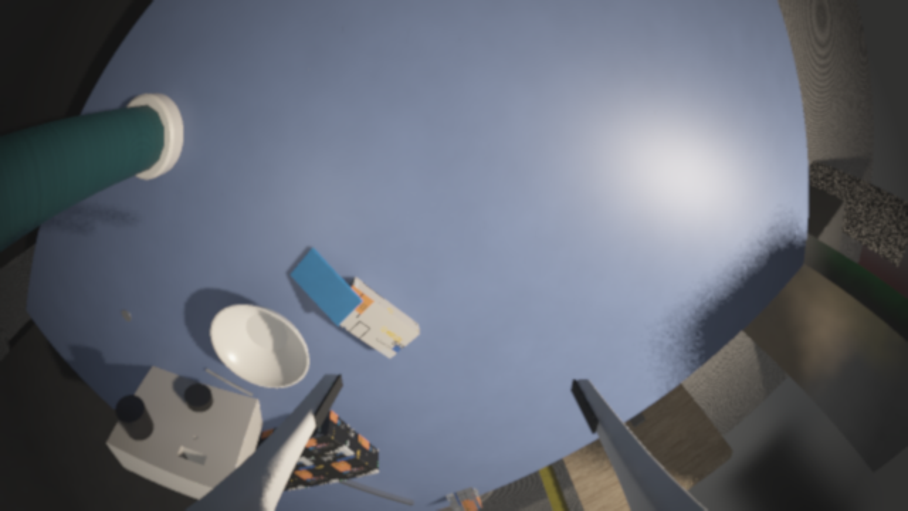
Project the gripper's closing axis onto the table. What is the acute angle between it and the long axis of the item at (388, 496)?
45°
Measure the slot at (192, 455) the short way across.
0.6 inches
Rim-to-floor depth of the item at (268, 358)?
1.3 inches
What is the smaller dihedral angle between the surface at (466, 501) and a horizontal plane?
57°
